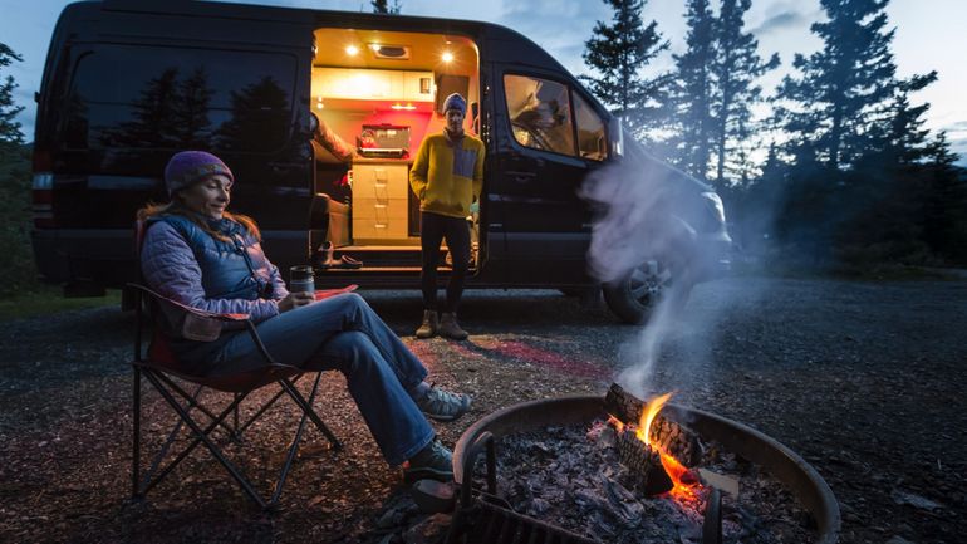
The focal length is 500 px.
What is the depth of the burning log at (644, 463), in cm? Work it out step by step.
Opposite edges: (623, 430), (660, 494)
Actual size ≈ 24.1 cm
Apparent size = sqrt((660 - 623)^2 + (494 - 430)^2) = 74 px
Depth = focal length * actual size / apparent size = 500 * 24.1 / 74 = 162.8 cm
